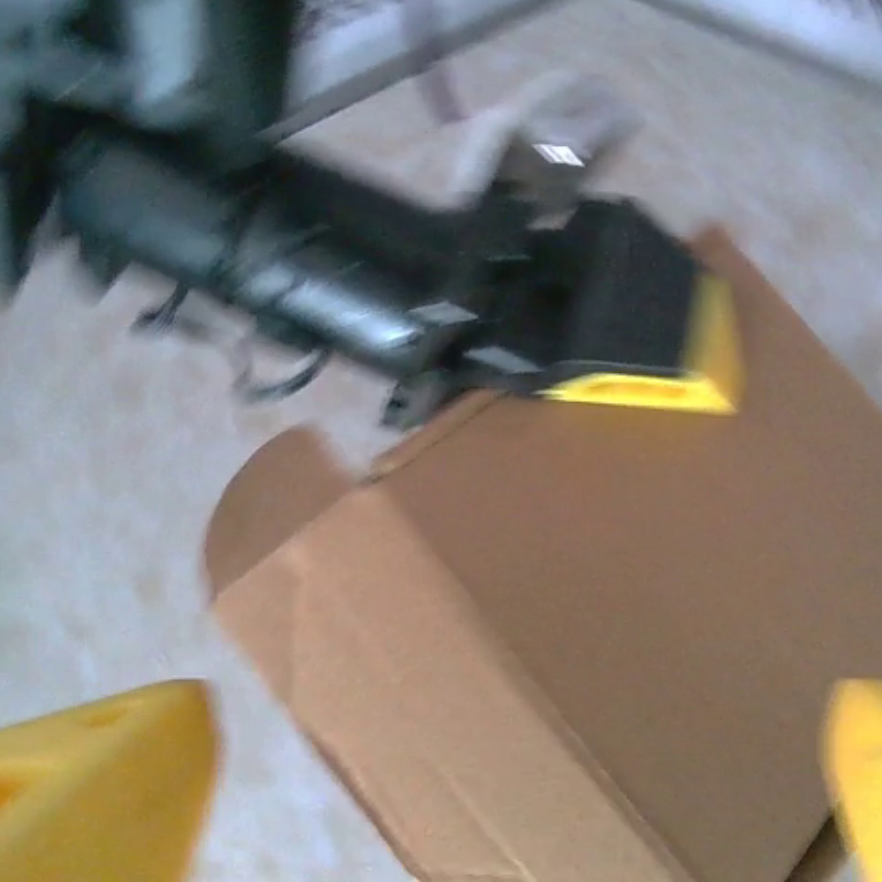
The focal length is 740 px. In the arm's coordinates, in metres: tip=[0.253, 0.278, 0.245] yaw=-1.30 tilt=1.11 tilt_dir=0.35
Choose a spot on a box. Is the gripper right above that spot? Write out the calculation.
Box: at (672, 601)
Where the gripper would land: (590, 847)
Offset right in the picture ≈ 0.026 m
Offset up in the picture ≈ 0.059 m
Picture right, in the arm's axes = (cos(yaw), sin(yaw)) = (cos(-1.30), sin(-1.30)) = (0.267, -0.964)
Picture up, in the arm's axes = (-sin(yaw), cos(yaw)) = (0.964, 0.267)
Move = offset right × picture right + offset up × picture up = 0.026 × (0.267, -0.964) + 0.059 × (0.964, 0.267) = (0.064, -0.009) m
Target = tip + move = (0.253, 0.278) + (0.064, -0.009) = (0.317, 0.269) m
Distance to move = √(0.064² + (-0.009)²) = 0.065 m
Lined up (within 0.02 m)? 0.065 ≥ 0.02, so no
